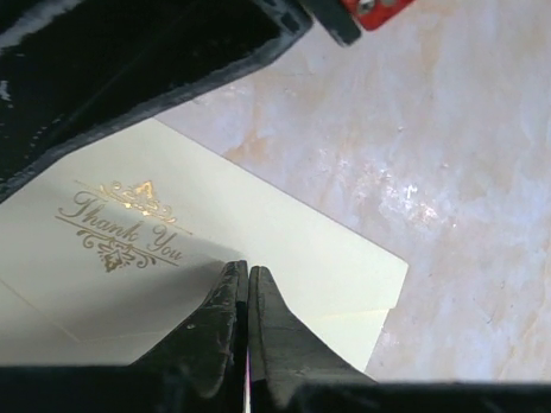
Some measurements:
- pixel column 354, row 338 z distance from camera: 19.0 centimetres
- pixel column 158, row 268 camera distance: 13.9 centimetres
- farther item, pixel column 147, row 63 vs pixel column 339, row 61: pixel column 339, row 61
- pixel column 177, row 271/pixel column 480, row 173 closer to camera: pixel column 177, row 271
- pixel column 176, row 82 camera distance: 7.7 centimetres
